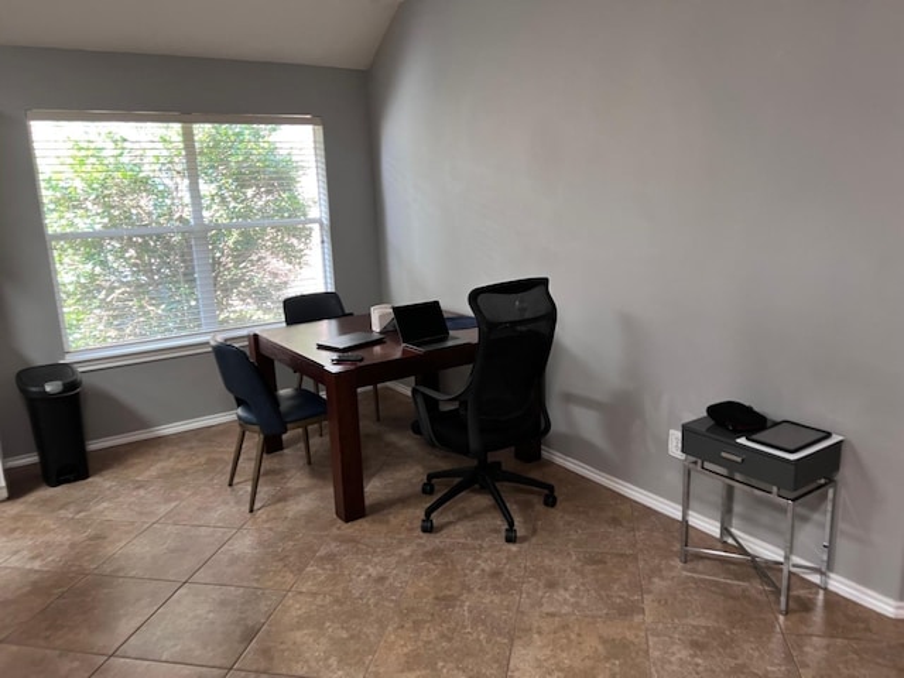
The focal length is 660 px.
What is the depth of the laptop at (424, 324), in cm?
324.4
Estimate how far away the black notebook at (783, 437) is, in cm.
227.7
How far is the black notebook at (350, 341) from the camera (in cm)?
329.1
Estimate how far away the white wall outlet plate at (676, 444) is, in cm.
291.2
